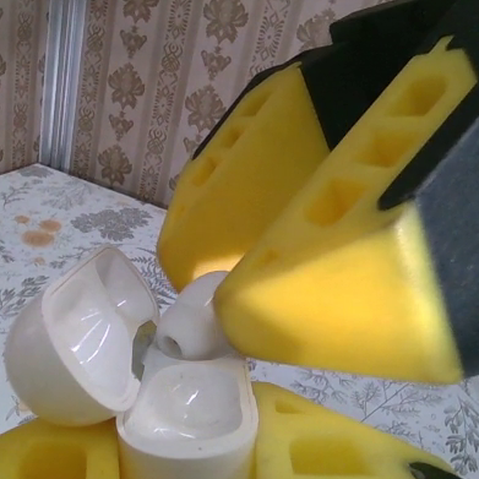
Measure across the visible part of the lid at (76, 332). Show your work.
Physical size ≈ 2.1 cm
Edges: (45, 290), (132, 405)
Size in the image = √((132 - 45)² + (405 - 290)²) = 144 px
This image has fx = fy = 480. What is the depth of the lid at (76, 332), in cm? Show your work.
Depth = focal length · physical size / size in the image = 480 · 2.1 / 144 = 7.0 cm
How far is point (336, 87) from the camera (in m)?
0.129
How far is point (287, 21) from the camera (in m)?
0.651
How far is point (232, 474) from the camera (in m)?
0.064
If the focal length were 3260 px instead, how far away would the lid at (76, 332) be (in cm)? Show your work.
Depth = focal length · physical size / size in the image = 3260 · 2.1 / 144 = 47.5 cm
